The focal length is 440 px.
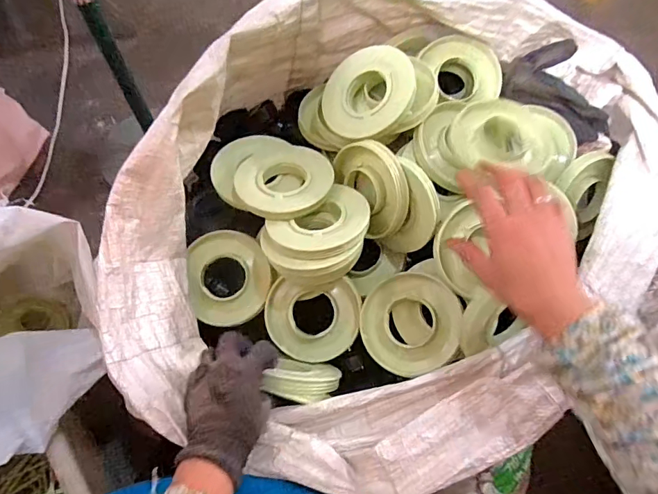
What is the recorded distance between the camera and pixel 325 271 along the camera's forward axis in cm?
53.2

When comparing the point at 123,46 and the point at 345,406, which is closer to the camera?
the point at 345,406

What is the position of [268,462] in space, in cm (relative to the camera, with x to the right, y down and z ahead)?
(-5.9, 21.3, 43.6)

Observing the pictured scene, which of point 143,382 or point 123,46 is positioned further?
point 123,46

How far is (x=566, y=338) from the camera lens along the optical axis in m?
0.346

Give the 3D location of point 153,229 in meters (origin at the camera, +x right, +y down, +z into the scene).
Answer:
(-0.213, -0.022, 0.536)

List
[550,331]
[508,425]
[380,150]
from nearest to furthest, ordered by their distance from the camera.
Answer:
[550,331], [508,425], [380,150]

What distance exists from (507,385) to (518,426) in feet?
0.139

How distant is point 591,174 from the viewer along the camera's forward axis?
621 mm

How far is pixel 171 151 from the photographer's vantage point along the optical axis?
49.8cm

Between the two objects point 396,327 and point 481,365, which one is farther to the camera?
point 396,327

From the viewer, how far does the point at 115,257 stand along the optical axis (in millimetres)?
498

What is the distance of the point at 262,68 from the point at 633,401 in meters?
0.562

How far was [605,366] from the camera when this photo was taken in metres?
0.327

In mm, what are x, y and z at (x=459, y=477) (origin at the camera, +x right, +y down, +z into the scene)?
(129, 227, 433)

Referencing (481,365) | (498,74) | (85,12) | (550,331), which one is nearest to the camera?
(550,331)

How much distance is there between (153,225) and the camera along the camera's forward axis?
0.532 metres

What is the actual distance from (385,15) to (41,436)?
0.750 meters

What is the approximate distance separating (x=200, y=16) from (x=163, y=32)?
0.527 feet

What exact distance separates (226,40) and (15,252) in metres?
0.784

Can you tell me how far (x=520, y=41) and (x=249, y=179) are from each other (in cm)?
44.0

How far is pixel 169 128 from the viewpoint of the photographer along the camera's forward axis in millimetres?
494

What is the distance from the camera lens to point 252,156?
0.615 m
